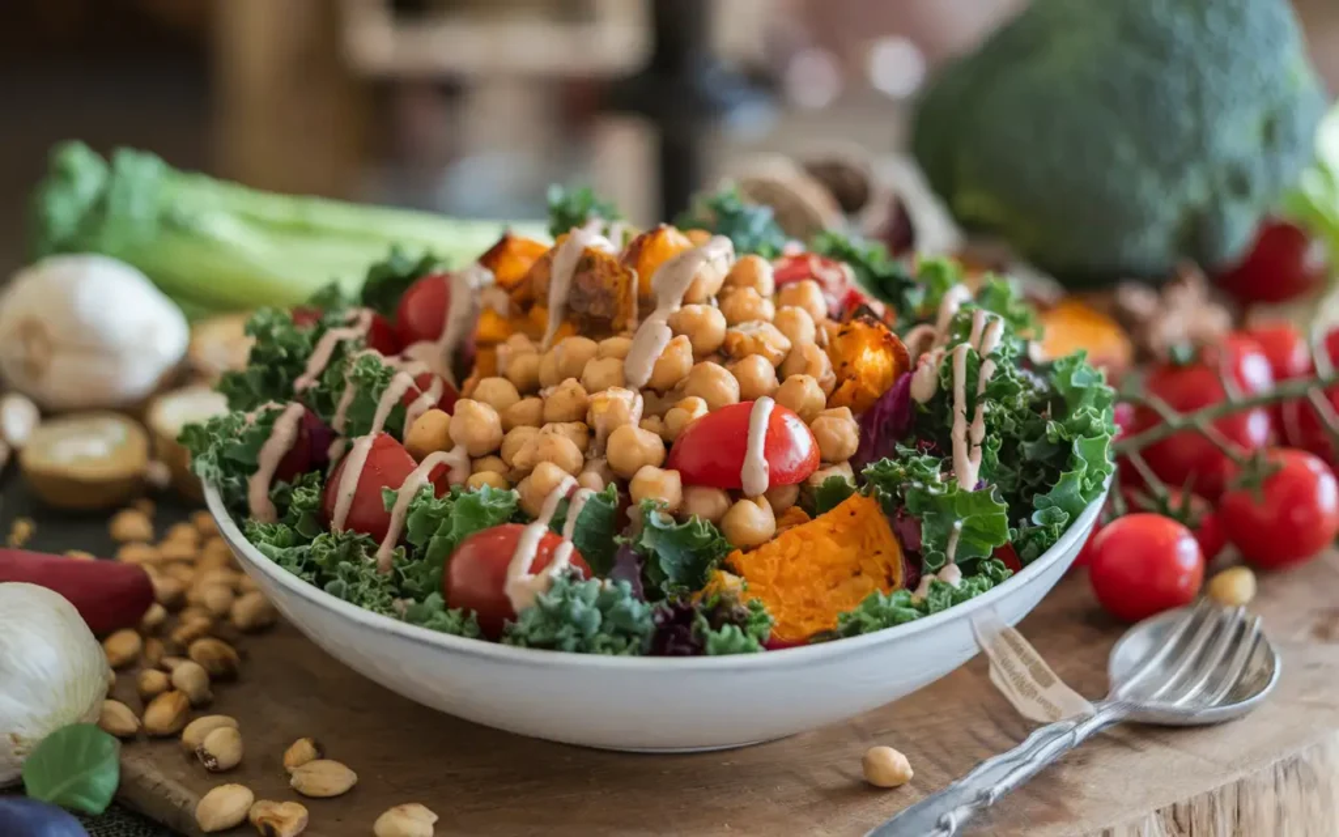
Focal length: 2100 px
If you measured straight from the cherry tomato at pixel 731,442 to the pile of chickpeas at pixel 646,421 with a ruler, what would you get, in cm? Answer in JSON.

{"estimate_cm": 2.7}

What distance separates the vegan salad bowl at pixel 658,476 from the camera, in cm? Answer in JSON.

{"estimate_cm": 44.2}

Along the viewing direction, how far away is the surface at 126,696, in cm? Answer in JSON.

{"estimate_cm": 48.3}

